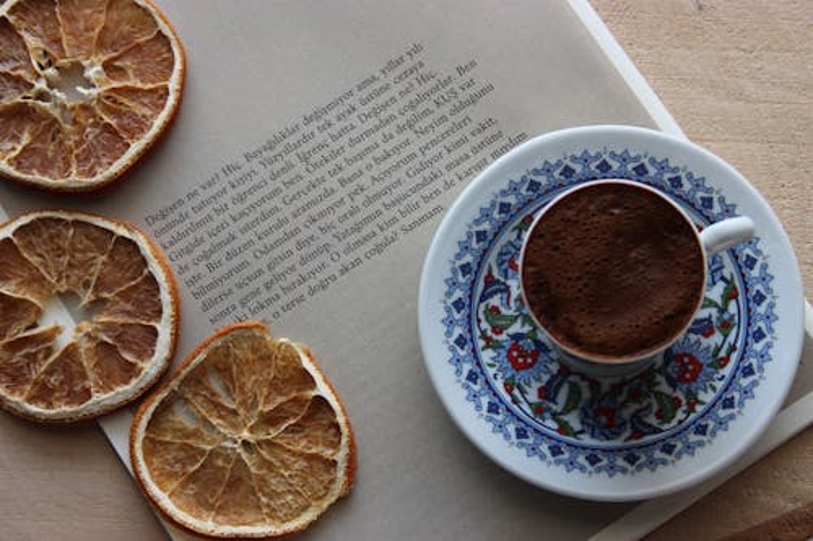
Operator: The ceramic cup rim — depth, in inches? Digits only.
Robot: 16.1
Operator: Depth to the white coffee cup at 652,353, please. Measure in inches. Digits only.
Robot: 16.0
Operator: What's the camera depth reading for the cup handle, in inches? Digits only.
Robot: 15.9
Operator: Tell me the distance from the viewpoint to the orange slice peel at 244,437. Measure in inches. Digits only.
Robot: 18.2
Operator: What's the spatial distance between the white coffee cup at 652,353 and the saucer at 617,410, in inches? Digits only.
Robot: 1.7
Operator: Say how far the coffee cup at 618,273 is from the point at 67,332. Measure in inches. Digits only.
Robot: 7.4
